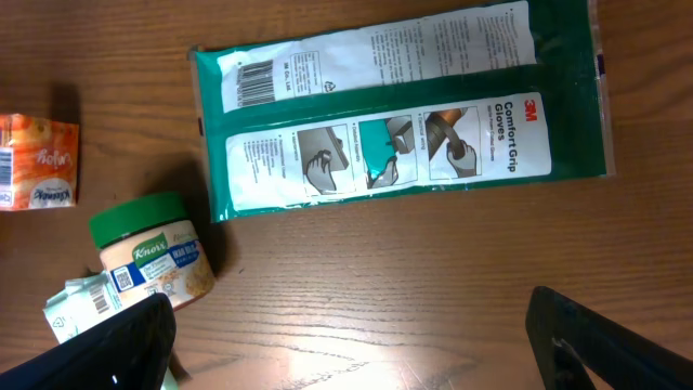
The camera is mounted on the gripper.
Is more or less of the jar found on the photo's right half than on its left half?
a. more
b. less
b

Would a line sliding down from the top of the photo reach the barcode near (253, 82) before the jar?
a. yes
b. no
a

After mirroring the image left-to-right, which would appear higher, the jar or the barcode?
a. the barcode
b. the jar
a

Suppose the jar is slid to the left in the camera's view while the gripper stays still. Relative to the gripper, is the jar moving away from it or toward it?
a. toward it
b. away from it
b

